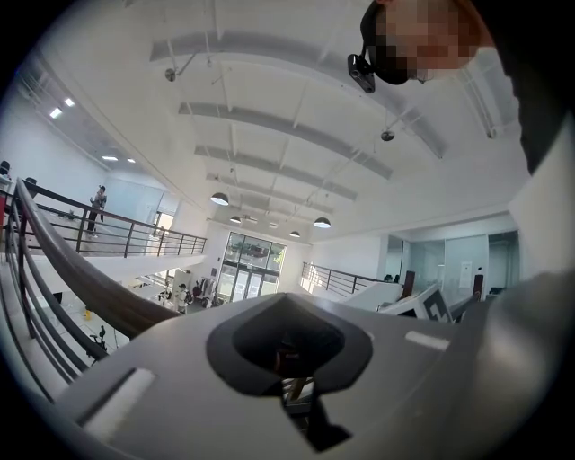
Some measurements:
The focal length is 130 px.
d(the spot at pixel (x=403, y=183), the spot at pixel (x=325, y=174)) (m): 2.03
d(the spot at pixel (x=252, y=274), the spot at pixel (x=375, y=250)) (m): 5.93
d(the spot at pixel (x=165, y=247), the spot at pixel (x=240, y=232)) (m): 3.68
the spot at pixel (x=375, y=250) depth (from camera) (m): 3.21
closer: the spot at pixel (x=325, y=174) or the spot at pixel (x=252, y=274): spot at pixel (x=325, y=174)
range to the spot at pixel (x=165, y=247) (m): 3.47
closest between the spot at pixel (x=240, y=232) and the spot at pixel (x=403, y=183): spot at pixel (x=403, y=183)
